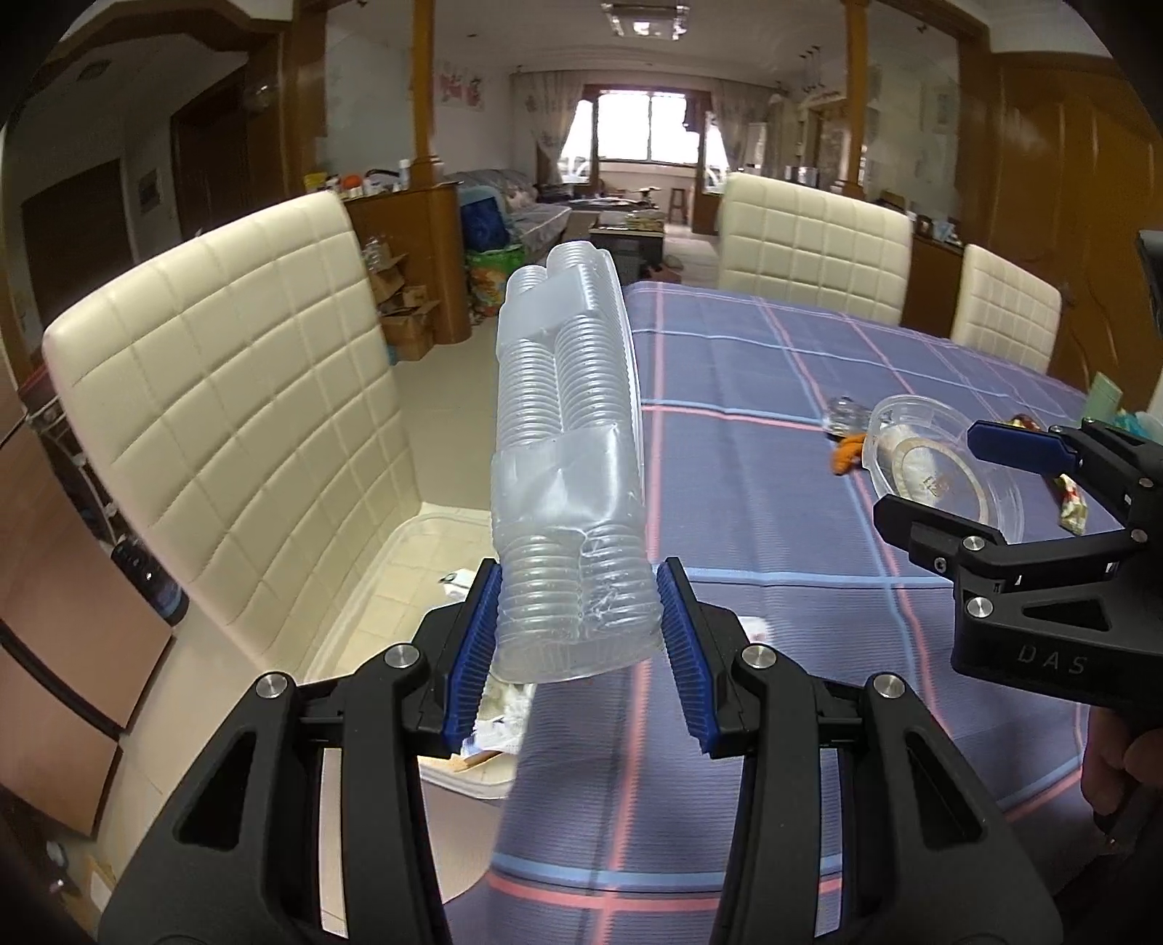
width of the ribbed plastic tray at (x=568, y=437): 4.5 cm
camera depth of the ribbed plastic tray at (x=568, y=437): 13.7 cm
